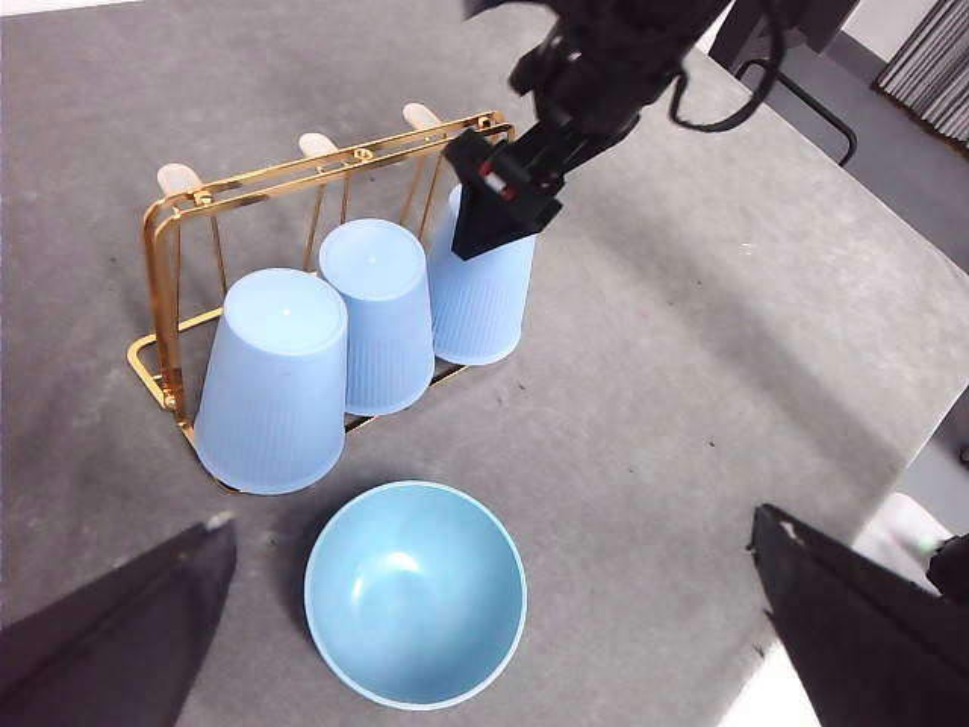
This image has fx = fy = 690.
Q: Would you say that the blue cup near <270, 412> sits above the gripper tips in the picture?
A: yes
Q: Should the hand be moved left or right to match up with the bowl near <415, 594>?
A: left
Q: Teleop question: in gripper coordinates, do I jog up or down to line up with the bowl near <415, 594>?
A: down
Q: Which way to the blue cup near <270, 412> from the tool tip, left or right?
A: left
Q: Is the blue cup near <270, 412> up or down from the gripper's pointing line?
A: down
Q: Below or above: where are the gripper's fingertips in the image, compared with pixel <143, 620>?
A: above
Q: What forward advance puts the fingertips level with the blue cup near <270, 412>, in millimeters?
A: 211 mm
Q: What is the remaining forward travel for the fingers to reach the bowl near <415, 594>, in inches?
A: 9.3 in
